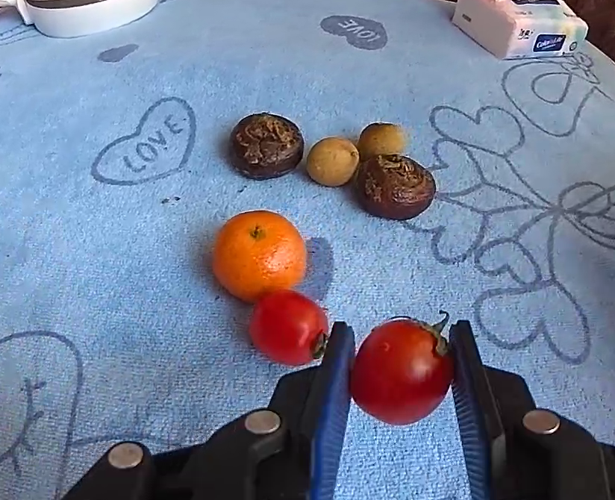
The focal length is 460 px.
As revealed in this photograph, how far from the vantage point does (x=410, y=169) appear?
233mm

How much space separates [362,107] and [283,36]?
122 mm

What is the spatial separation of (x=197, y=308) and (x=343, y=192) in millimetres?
102

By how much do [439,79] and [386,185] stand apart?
0.167 meters

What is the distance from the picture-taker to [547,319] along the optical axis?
0.199 meters

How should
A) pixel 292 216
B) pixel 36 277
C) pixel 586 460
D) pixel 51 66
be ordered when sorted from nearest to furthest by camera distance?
pixel 586 460 → pixel 36 277 → pixel 292 216 → pixel 51 66

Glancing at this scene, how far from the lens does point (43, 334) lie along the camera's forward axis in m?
0.173

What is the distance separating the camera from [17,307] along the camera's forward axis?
18.0cm

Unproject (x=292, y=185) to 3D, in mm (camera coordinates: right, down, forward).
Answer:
(-8, -35, 247)

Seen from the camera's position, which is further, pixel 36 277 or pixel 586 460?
pixel 36 277

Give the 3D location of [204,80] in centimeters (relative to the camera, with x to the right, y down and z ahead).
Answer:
(-7.6, -11.6, 30.3)

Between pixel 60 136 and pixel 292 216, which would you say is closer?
pixel 292 216

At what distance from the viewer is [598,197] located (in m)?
0.265

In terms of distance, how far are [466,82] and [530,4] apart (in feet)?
0.498

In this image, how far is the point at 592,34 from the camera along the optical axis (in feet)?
2.809

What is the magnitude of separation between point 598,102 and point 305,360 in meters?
0.377

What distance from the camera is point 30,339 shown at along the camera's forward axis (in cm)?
17.1

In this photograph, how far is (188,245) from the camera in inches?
8.41

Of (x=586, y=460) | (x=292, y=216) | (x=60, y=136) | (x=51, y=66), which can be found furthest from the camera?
(x=51, y=66)

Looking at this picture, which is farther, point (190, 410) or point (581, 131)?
point (581, 131)

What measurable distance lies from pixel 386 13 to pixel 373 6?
0.063 ft

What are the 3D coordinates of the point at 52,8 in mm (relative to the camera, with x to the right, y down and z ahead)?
(-241, -203, 324)

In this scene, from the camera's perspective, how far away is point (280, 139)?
241 millimetres
